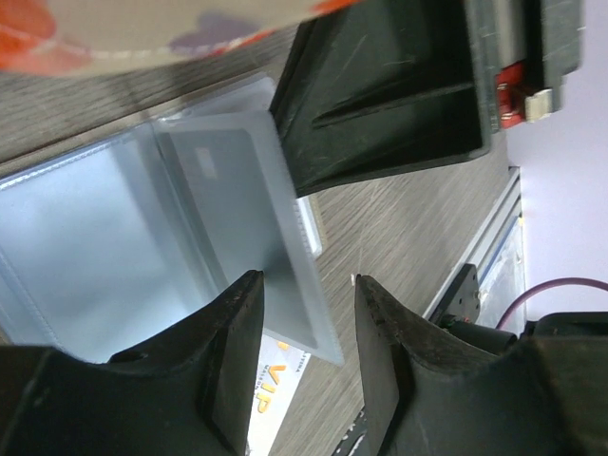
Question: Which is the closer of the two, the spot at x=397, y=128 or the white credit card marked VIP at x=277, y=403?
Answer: the spot at x=397, y=128

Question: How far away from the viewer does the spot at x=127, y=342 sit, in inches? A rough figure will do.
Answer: 6 in

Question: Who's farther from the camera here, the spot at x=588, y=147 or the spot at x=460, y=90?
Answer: the spot at x=588, y=147

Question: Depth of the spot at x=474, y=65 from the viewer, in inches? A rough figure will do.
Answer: 4 in

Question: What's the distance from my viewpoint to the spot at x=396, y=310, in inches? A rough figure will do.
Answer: 4 in

